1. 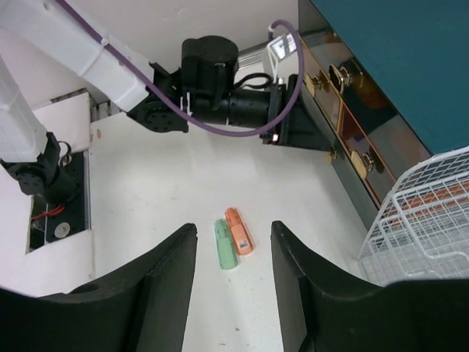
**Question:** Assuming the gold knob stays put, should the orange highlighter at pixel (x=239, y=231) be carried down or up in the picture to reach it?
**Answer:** up

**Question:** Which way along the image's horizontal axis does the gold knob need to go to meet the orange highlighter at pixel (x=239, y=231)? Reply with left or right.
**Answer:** left

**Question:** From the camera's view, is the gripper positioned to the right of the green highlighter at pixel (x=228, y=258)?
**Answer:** yes

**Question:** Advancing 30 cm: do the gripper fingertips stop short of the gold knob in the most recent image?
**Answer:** no

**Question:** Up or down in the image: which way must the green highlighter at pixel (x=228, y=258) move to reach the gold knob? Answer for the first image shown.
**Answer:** up

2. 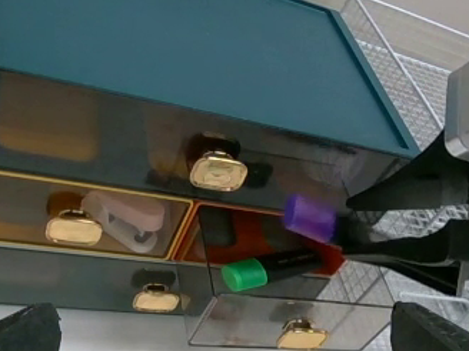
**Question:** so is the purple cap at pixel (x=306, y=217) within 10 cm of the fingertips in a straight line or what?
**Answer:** no

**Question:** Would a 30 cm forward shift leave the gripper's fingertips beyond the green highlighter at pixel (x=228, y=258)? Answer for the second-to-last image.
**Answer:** yes

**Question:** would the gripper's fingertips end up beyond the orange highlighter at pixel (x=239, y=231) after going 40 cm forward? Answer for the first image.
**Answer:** yes

